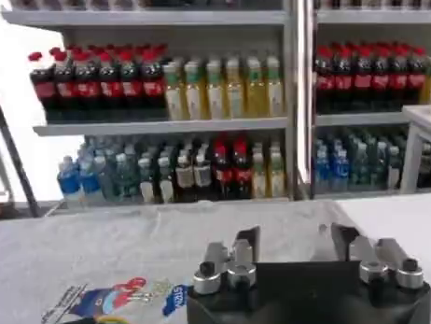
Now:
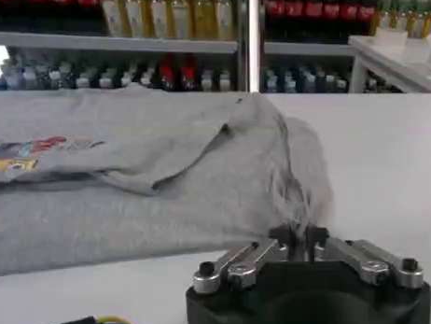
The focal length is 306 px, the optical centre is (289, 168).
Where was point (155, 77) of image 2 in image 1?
[209, 152]
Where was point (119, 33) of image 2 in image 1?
[179, 116]
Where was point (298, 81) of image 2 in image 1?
[349, 150]
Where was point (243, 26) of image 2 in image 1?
[293, 102]
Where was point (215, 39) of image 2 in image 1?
[266, 116]
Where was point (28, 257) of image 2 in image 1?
out of view
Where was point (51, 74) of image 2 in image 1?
[118, 156]
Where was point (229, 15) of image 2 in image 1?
[280, 93]
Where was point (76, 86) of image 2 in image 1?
[139, 167]
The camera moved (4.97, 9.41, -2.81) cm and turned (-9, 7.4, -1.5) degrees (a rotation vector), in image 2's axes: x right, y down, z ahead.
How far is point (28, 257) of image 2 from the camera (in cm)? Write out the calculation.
In image 1: out of view, so can't triangulate
Estimated depth ~ 18.8 cm
